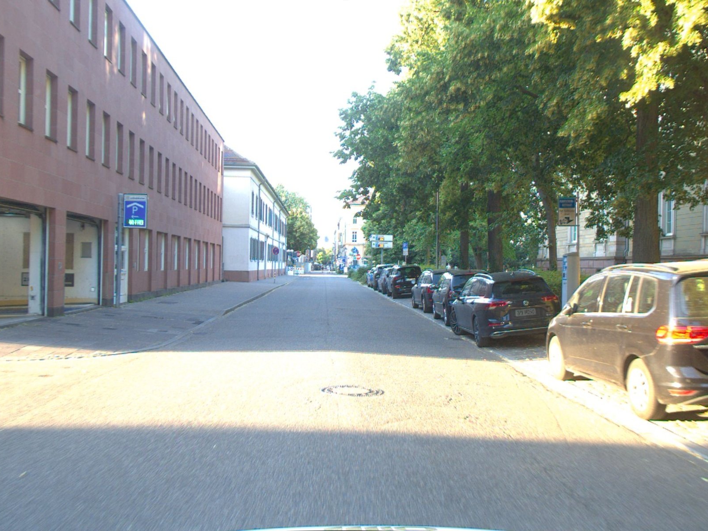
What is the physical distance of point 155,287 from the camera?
28.0 meters

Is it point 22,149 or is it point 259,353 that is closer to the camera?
point 259,353

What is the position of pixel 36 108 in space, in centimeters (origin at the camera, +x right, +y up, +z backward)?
(-701, 330, -1563)

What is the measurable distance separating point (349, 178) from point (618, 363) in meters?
28.0

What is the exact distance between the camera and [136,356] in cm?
1163

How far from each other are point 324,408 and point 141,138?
19951mm

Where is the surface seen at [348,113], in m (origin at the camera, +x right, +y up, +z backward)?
(-0.22, 6.38, -31.30)

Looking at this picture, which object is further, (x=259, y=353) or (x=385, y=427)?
(x=259, y=353)

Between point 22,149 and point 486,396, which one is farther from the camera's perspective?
point 22,149

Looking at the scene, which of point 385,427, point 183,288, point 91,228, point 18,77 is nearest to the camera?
point 385,427

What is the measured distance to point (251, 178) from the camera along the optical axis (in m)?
54.2

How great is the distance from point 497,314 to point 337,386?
6.36 metres

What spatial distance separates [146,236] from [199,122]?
12.6 m

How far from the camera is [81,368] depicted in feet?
33.2

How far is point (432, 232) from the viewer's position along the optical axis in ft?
150

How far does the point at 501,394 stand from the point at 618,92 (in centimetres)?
824

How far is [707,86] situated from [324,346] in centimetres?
1008

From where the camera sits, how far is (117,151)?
2259 cm

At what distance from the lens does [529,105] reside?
17.3 metres

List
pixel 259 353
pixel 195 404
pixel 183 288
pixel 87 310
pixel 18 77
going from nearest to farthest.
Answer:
pixel 195 404
pixel 259 353
pixel 18 77
pixel 87 310
pixel 183 288

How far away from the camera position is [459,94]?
15322mm

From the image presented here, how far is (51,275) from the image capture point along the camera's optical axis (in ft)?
55.8

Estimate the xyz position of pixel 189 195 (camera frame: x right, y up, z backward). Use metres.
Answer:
(-8.17, 3.29, -35.23)
